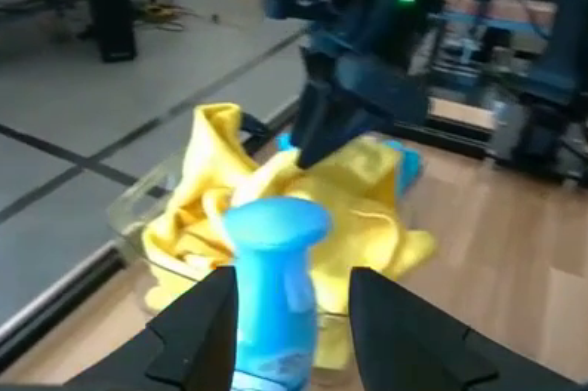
Q1. Along the gripper's pointing direction, would the yellow towel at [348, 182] lie beyond a 40 cm advance?
a) No b) Yes
A1. a)

Q2. How far must you still advance to be level with the blue spray bottle at [276, 225]?
a) 10 cm b) 36 cm c) 69 cm d) 19 cm
A2. a)

Q3. You're trying to reach the yellow towel. Move left or right?
a) right b) left
A3. a)

